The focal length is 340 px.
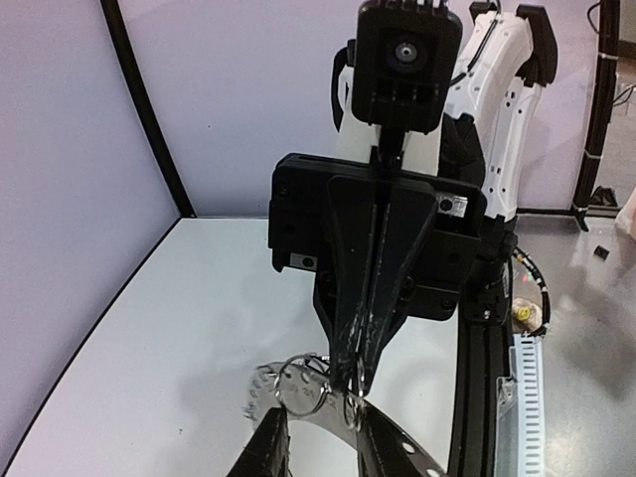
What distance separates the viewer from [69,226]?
1.928 ft

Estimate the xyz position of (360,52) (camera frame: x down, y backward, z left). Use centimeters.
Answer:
(-6.7, -10.9, -1.8)

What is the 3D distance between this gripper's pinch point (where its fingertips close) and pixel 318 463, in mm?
353

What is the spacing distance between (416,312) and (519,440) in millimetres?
337

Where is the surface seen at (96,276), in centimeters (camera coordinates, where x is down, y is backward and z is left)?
(8.3, -66.5, 48.4)

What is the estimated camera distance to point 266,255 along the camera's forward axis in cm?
70.3

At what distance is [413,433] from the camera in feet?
1.217

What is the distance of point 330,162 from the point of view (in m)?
0.160

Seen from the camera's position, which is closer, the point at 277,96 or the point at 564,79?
the point at 564,79

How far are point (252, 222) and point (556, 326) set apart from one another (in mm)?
677

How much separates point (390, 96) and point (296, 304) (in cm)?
49.8

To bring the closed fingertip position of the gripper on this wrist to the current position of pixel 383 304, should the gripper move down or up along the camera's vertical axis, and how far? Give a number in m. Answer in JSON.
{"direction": "up", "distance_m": 0.034}

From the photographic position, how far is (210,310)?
610mm

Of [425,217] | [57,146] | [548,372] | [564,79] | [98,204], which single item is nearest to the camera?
[425,217]

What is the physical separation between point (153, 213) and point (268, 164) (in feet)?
1.110

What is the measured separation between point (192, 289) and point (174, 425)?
29.6cm

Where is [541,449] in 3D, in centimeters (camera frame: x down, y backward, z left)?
(26.1, -30.1, -28.7)

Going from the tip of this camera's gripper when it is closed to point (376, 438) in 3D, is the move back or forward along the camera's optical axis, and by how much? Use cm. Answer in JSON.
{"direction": "back", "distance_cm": 2.1}

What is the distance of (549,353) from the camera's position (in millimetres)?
399

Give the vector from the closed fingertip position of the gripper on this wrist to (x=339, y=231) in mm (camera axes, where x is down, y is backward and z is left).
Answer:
(-57, -28, -8)

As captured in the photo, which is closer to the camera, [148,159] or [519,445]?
[519,445]

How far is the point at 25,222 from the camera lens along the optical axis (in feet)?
1.598

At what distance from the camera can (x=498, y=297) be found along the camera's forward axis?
48.8cm

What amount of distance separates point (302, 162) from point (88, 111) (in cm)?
69.9

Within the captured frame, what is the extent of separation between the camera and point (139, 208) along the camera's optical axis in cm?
78.2

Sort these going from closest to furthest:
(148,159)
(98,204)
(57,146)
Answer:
1. (57,146)
2. (98,204)
3. (148,159)

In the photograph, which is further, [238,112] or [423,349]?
[238,112]
